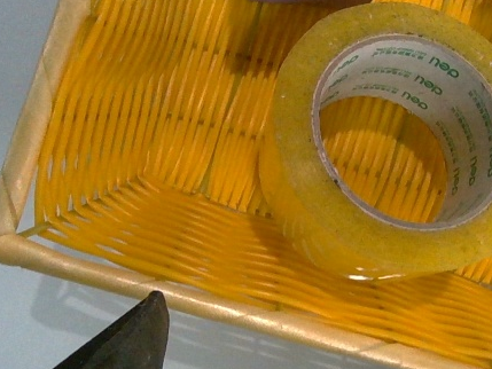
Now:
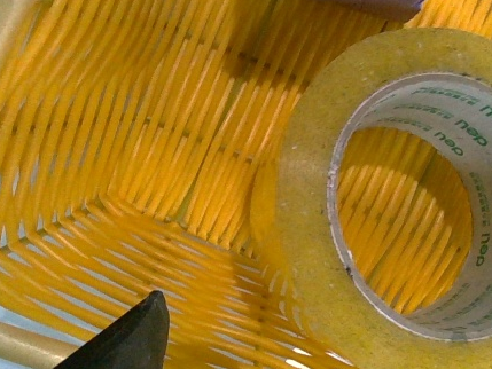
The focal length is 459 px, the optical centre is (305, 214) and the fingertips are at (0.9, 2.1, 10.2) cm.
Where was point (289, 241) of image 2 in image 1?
[287, 163]
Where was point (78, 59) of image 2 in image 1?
[116, 61]
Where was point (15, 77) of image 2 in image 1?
[74, 73]
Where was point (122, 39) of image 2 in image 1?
[145, 48]
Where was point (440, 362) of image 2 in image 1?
[419, 245]
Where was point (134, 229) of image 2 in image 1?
[167, 200]
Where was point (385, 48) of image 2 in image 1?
[344, 20]
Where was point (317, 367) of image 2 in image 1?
[328, 287]
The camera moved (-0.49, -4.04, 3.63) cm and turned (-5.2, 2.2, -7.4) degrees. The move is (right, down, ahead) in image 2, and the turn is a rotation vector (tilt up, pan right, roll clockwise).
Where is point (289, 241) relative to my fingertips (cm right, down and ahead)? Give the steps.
In image 1: (287, 163)
Lens distortion: small
With the camera's turn undone = (287, 163) rotated by (5.2, -2.2, 7.4) degrees = (279, 117)
Shift in y = 117 - 241 = -124 px
Pixels from centre = 117 - 214 = -97 px
Depth = (focal length * move down - pixels from centre * move ahead) / shift = (459 * (-4.04) - (-97) * 3.63) / (-124) = (-1854.36 - (-352.11)) / (-124) = -1502.25 / (-124) = 12.1 cm
Right of the camera = (x - centre x) * depth / focal length = (289 - 305) * 12.1 / 459 = -0.4 cm
Down from the camera = (y - centre y) * depth / focal length = (241 - 214) * 12.1 / 459 = 0.7 cm
From the fingertips = (right, down, depth) - fingertips = (-0.4, 0.7, 12.1) - (0.9, 2.1, 10.2) = (-1.3, -1.4, 1.9) cm
Is that point where the fingertips would close? no
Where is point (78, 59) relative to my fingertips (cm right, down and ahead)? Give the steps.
In image 1: (116, 61)
Lens distortion: small
With the camera's turn undone = (116, 61) rotated by (5.2, -2.2, 7.4) degrees = (113, -16)
Shift in y = -16 - 59 = -75 px
Pixels from centre = -16 - 214 = -230 px
Depth = (focal length * move down - pixels from centre * move ahead) / shift = (459 * (-4.04) - (-230) * 3.63) / (-75) = (-1854.36 - (-834.9)) / (-75) = -1019.46 / (-75) = 13.6 cm
Right of the camera = (x - centre x) * depth / focal length = (78 - 305) * 13.6 / 459 = -6.7 cm
Down from the camera = (y - centre y) * depth / focal length = (59 - 214) * 13.6 / 459 = -4.6 cm
From the fingertips = (right, down, depth) - fingertips = (-6.7, -4.6, 13.6) - (0.9, 2.1, 10.2) = (-7.6, -6.7, 3.4) cm
Is that point where the fingertips would close? no
